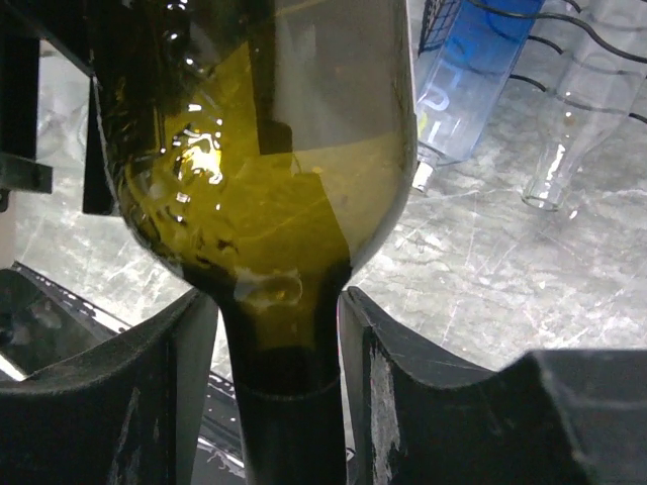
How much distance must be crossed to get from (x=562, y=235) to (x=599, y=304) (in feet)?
0.217

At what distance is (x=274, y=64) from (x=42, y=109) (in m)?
0.487

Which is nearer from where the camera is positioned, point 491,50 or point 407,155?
point 407,155

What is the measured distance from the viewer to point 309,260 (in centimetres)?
10.1

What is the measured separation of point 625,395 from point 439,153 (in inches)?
13.12

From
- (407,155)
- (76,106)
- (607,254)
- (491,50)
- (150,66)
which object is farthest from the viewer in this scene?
(76,106)

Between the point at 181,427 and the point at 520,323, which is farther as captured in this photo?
the point at 520,323

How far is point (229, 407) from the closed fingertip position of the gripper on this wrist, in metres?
0.319

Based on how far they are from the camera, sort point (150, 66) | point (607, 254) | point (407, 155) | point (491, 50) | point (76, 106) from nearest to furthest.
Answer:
1. point (150, 66)
2. point (407, 155)
3. point (491, 50)
4. point (607, 254)
5. point (76, 106)

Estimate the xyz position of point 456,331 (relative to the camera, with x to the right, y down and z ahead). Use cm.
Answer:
(11.9, 8.1, 40.4)

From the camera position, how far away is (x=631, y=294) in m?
0.389

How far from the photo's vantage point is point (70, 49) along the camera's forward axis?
127 mm

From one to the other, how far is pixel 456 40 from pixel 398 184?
0.944 feet

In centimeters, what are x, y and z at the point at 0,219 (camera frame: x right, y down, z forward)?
(-9.1, -0.6, 11.6)

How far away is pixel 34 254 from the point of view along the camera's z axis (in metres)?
0.455

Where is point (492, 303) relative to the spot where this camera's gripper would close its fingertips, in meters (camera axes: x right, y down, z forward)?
(0.166, 0.037, 0.253)

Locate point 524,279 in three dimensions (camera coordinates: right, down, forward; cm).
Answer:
(17.7, 3.3, 39.9)

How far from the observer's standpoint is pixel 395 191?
106 millimetres

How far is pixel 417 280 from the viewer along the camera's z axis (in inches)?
16.11

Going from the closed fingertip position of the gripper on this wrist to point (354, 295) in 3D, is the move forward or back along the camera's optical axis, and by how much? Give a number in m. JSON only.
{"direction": "back", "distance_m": 0.019}

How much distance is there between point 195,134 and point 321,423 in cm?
8.2

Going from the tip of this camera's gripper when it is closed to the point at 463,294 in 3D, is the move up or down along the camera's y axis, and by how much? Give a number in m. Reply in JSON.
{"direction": "down", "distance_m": 0.029}

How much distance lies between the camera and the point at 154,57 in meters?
0.087

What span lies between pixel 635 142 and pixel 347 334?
0.396m

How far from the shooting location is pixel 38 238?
0.455 m

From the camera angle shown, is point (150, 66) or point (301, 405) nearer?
point (150, 66)

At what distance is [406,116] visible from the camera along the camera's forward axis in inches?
4.31
